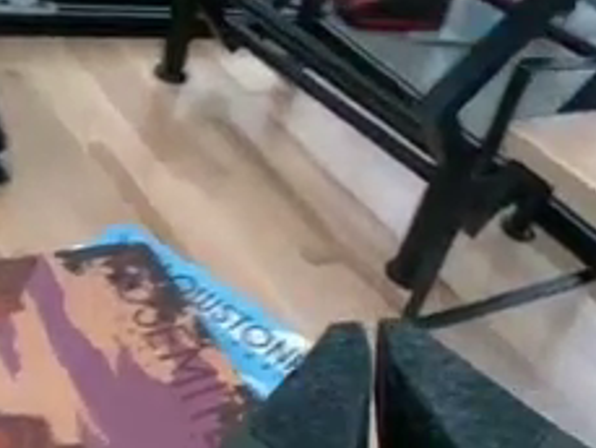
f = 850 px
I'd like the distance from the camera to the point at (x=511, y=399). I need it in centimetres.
7.9 centimetres
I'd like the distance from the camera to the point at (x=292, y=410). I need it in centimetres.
7.7 centimetres
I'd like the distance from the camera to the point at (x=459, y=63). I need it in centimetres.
45.8 centimetres
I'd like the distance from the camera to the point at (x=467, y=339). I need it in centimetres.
52.0 centimetres
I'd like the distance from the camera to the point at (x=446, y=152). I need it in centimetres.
47.9 centimetres
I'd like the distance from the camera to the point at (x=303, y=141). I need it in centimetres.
67.3 centimetres
